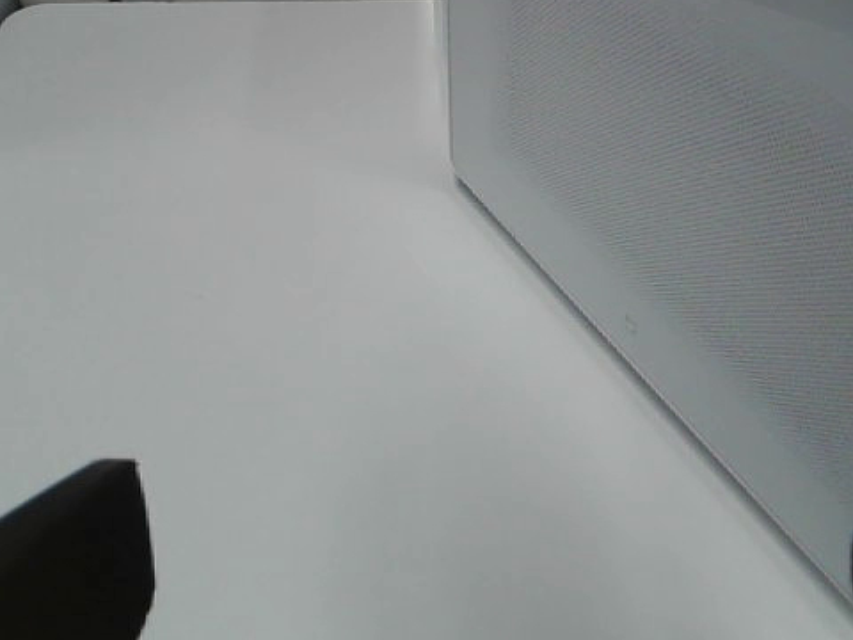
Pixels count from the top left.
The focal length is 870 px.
Measured at the fingertips, my distance to the white microwave at pixel x=773, y=130 is 209mm.
